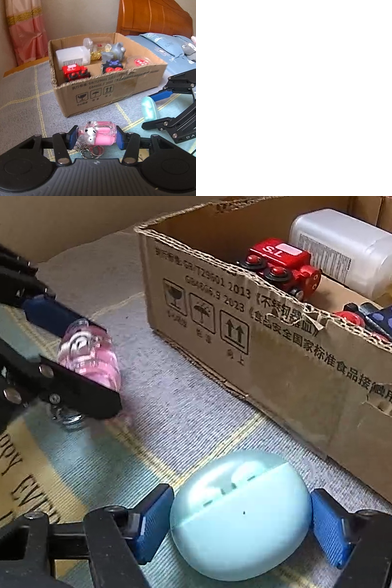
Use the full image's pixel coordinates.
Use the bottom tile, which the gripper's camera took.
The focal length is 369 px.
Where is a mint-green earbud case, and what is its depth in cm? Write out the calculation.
Position in the image: (240, 515)
Edge pixels: (180, 554), (301, 477)
Size in pixels = sqrt((301 - 180)^2 + (554 - 477)^2) = 143 px
Real size ≈ 5.1 cm
Depth = focal length * real size / size in pixels = 369 * 5.1 / 143 = 13.2 cm
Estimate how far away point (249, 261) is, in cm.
22.5
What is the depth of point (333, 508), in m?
0.111
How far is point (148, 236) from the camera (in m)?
0.184
